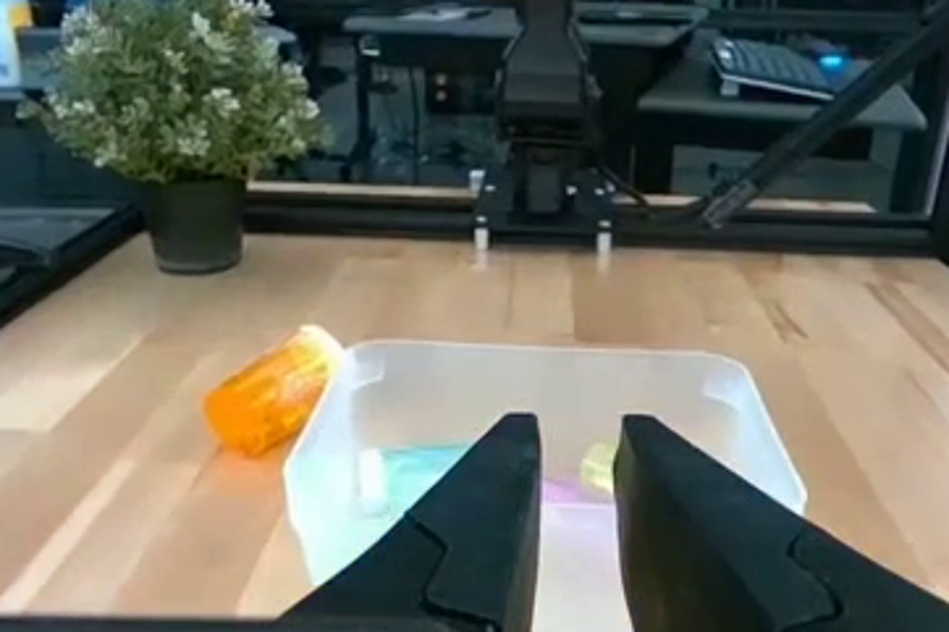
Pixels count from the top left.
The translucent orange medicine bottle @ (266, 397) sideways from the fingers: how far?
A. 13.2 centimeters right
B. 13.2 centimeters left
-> B
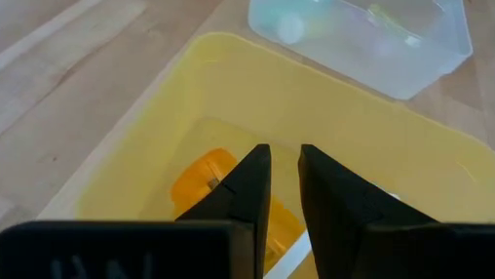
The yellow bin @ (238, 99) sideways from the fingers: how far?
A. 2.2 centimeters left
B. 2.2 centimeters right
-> A
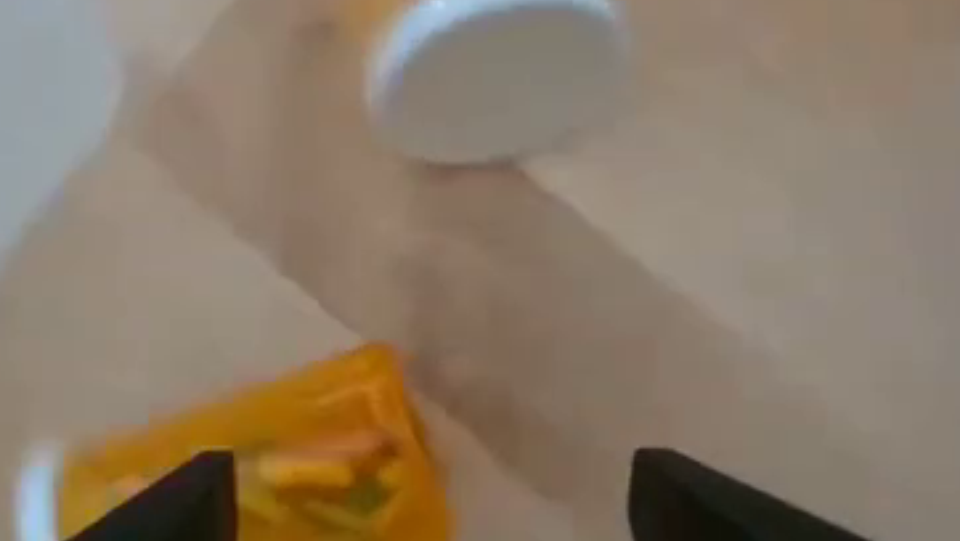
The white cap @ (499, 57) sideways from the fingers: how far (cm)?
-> 1.3 centimeters right.
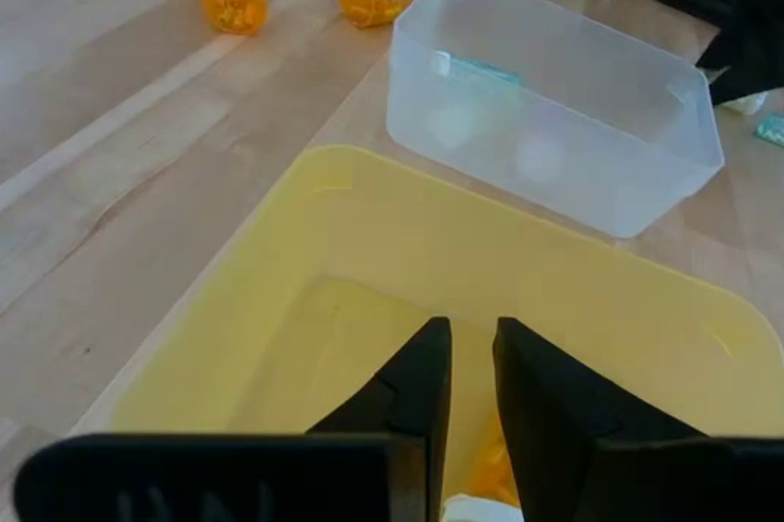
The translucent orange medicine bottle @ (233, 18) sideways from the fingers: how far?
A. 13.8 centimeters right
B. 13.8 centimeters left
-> B
